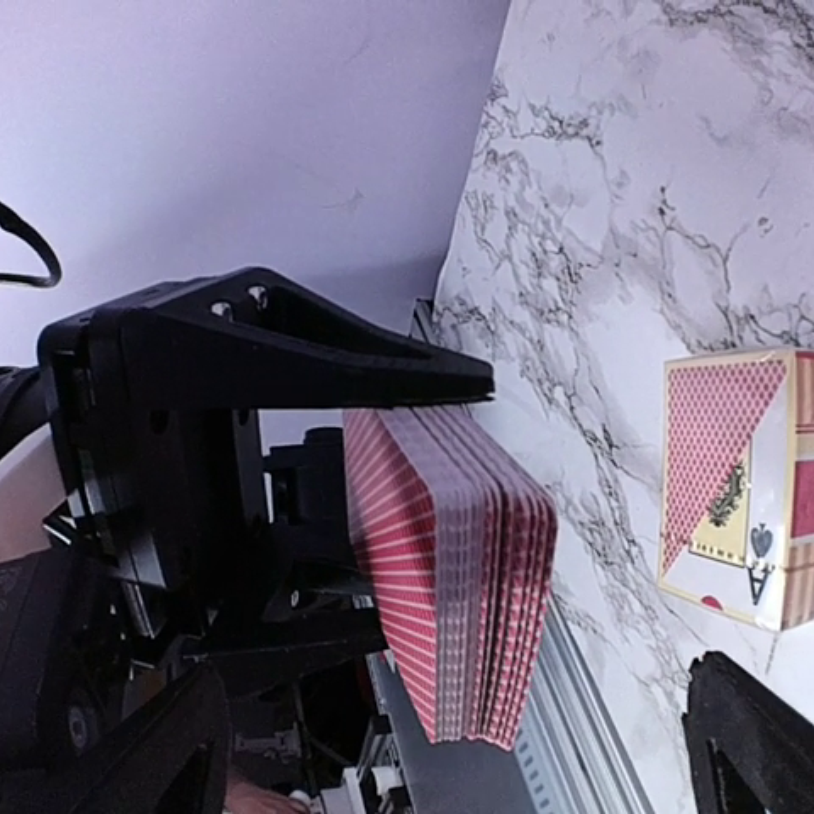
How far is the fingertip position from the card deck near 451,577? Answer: 0.9 inches.
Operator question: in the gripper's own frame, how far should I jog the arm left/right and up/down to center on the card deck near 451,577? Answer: Left by 0.1 inches and up by 0.9 inches.
